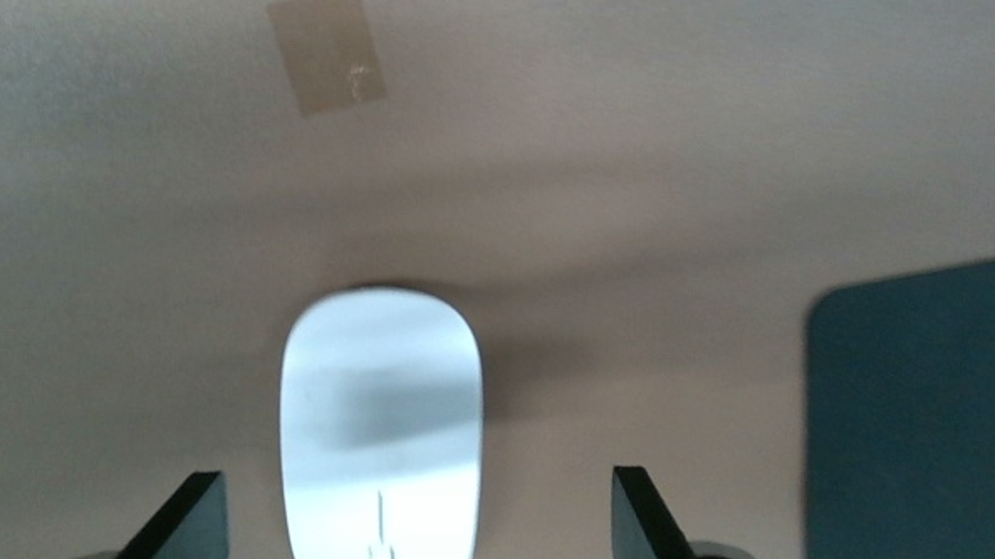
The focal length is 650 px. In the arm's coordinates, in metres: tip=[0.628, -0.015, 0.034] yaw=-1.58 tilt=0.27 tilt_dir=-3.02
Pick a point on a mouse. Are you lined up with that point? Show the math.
Mouse: at (381, 380)
Going straight down, the gripper lands at: (424, 416)
Error right in the picture ≈ -0.012 m
Error up in the picture ≈ 0.010 m
Picture right, in the arm's axes = (cos(yaw), sin(yaw)) = (cos(-1.58), sin(-1.58)) = (-0.009, -1.000)
Picture up, in the arm's axes = (-sin(yaw), cos(yaw)) = (1.000, -0.009)
Move = error right · picture right + error up · picture up = -0.012 · (-0.009, -1.000) + 0.010 · (1.000, -0.009) = (0.010, 0.012) m
Goal = tip + move = (0.628, -0.015) + (0.010, 0.012) = (0.638, -0.003) m
Distance to move = √(0.010² + 0.012²) = 0.016 m
Lined up (within 0.02 m)? 0.016 < 0.02, so yes
